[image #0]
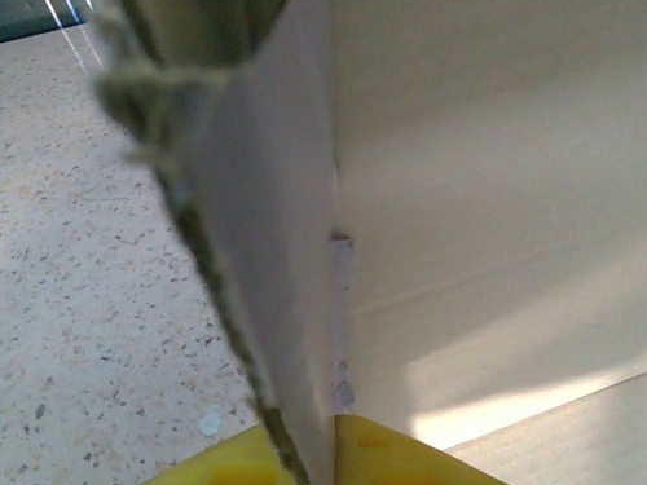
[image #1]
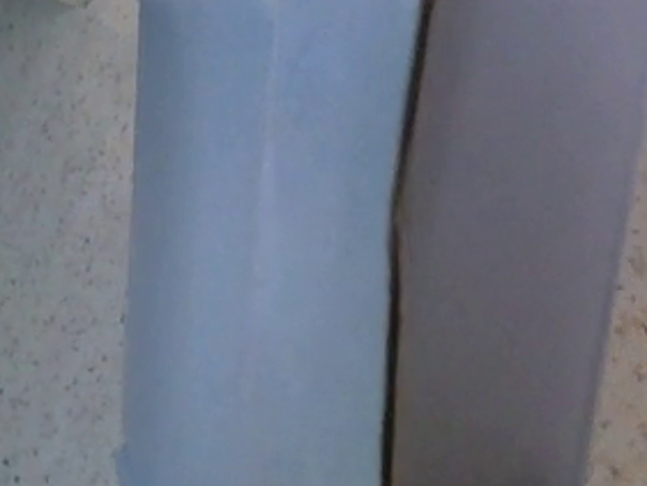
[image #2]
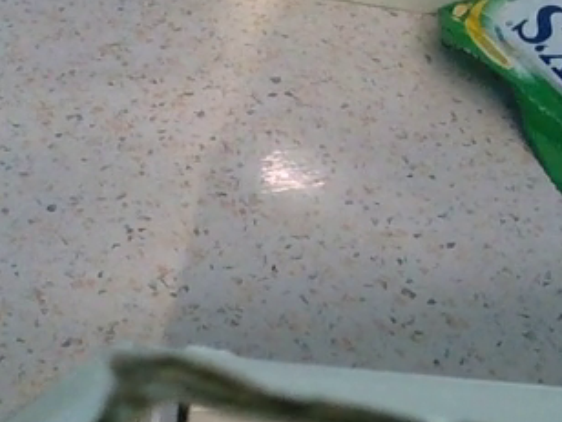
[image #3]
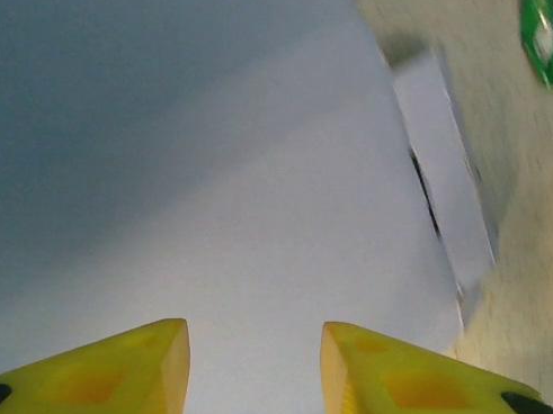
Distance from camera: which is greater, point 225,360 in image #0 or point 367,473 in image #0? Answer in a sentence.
Given point 225,360 in image #0 and point 367,473 in image #0, the farther one from the lens is point 225,360 in image #0.
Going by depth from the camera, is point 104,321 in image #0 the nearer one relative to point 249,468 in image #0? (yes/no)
No.
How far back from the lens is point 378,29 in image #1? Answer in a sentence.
Point 378,29 in image #1 has a depth from the camera of 65 mm.
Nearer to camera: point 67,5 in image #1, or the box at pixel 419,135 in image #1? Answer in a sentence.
Measured from the camera, the closer of point 67,5 in image #1 and the box at pixel 419,135 in image #1 is the box at pixel 419,135 in image #1.
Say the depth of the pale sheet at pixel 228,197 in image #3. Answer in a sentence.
The pale sheet at pixel 228,197 in image #3 sits 197 mm from the camera.
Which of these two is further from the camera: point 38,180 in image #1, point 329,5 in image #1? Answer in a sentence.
Ranking point 38,180 in image #1 and point 329,5 in image #1 by depth, the farther comes out as point 38,180 in image #1.
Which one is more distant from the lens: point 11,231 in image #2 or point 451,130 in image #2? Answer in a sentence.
Comparing point 11,231 in image #2 with point 451,130 in image #2, the object at greater depth is point 451,130 in image #2.
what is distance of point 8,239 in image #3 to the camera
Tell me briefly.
The depth of point 8,239 in image #3 is 155 mm.
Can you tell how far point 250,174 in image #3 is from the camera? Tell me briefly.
Point 250,174 in image #3 is at a depth of 203 mm.
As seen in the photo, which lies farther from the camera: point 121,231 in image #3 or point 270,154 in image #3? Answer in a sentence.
Of point 121,231 in image #3 and point 270,154 in image #3, the more remote from the camera is point 270,154 in image #3.
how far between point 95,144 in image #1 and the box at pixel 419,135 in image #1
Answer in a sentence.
Between point 95,144 in image #1 and the box at pixel 419,135 in image #1, the distance is 313 mm.
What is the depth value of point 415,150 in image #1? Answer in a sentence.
The distance between the lens and point 415,150 in image #1 is 64 mm.
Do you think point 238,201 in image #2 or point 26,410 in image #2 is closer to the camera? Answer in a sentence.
Between point 26,410 in image #2 and point 238,201 in image #2, the nearer to the camera turns out to be point 26,410 in image #2.
